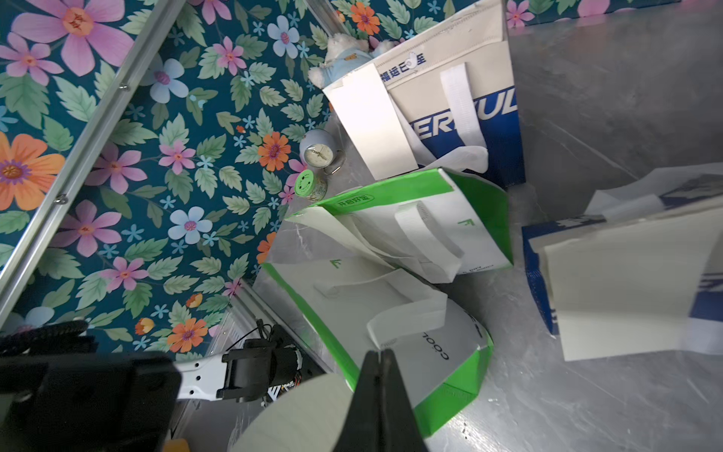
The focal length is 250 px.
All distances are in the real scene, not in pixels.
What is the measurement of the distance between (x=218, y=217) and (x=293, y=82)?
0.39 meters

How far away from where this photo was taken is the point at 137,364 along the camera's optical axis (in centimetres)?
12.4

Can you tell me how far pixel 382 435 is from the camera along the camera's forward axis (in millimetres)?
63

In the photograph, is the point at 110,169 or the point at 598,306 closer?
the point at 598,306

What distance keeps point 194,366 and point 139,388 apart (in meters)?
0.35

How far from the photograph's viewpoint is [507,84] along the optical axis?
263mm

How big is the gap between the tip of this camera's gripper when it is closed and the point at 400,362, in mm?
123

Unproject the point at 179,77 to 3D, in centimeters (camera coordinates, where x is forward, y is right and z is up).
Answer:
(52.5, -40.4, 27.6)

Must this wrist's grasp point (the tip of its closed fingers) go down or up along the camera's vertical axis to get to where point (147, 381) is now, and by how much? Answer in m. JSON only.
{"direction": "down", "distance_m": 0.022}

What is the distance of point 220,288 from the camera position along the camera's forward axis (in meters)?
0.70

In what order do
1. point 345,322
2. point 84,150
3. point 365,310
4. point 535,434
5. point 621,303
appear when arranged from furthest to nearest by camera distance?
point 84,150 > point 535,434 > point 365,310 > point 345,322 > point 621,303

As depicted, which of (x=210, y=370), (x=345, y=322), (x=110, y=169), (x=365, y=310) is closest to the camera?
(x=345, y=322)

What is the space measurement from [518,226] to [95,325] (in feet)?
2.75

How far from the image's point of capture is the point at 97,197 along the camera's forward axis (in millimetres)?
482

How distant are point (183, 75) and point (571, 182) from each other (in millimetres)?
743

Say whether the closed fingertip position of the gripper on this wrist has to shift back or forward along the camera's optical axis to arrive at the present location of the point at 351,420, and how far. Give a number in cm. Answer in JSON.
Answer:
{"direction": "back", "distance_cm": 2.9}

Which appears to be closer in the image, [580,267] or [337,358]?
[580,267]

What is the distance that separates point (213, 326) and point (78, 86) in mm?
571

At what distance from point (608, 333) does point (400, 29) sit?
712 mm

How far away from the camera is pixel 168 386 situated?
0.13 m

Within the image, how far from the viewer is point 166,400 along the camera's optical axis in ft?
0.41

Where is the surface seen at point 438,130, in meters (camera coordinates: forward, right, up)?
(0.322, 0.083, 0.106)

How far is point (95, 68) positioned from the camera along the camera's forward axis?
43.2 centimetres

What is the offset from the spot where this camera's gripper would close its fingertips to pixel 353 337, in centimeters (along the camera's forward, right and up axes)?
(11.4, -1.7, -4.0)

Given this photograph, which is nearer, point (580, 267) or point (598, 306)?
point (580, 267)

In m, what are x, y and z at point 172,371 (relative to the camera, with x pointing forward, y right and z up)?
(0.132, -0.105, -0.073)

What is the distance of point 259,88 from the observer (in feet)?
2.09
